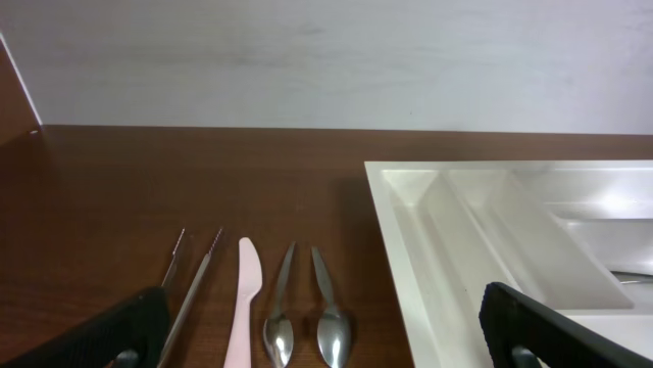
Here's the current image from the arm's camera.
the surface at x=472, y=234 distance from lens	32 centimetres
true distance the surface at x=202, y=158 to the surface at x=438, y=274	38 centimetres
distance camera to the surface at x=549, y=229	33 centimetres
